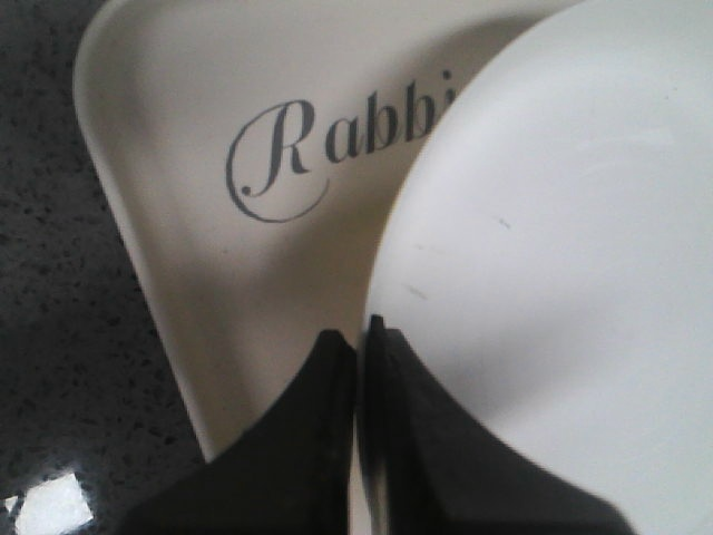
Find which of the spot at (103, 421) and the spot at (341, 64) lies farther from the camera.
I think the spot at (341, 64).
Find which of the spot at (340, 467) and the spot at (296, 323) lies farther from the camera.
I think the spot at (296, 323).
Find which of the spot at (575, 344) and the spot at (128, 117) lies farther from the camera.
I think the spot at (575, 344).
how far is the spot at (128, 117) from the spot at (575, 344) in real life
Straight line: 144 millimetres.
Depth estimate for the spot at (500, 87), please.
Close to 155 millimetres.
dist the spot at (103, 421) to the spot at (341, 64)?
approx 115 millimetres
